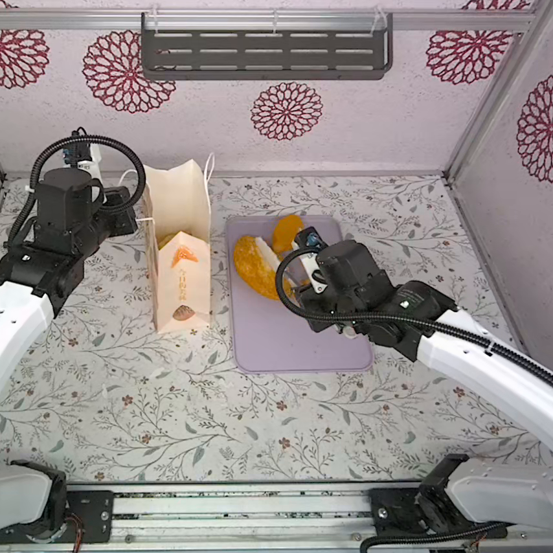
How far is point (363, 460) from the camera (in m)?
0.81
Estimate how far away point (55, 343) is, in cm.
94.7
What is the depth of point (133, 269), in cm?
106.0
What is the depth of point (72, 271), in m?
0.56
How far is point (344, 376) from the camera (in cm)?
90.6
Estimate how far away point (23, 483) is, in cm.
59.4
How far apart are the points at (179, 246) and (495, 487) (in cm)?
53.3
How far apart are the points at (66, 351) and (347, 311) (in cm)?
56.3
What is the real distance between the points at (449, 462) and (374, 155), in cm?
78.0
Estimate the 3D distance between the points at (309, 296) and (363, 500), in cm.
37.0
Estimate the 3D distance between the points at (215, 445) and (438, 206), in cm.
77.6
